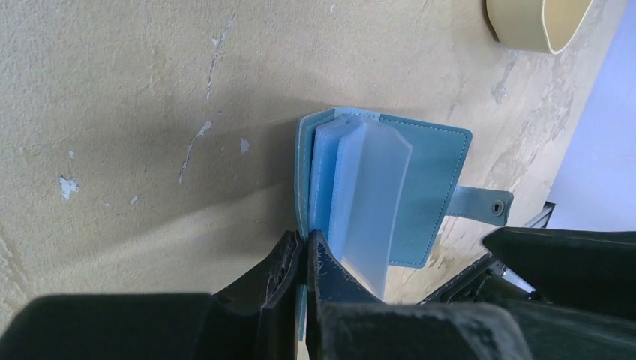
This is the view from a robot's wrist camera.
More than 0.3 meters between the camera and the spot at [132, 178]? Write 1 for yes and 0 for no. 0
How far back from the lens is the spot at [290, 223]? 19.7 centimeters
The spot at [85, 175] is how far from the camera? 11.9 centimeters
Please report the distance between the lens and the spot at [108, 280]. 13.9 centimeters
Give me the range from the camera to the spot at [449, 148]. 19.2 centimeters
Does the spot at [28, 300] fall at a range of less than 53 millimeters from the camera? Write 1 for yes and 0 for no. 0
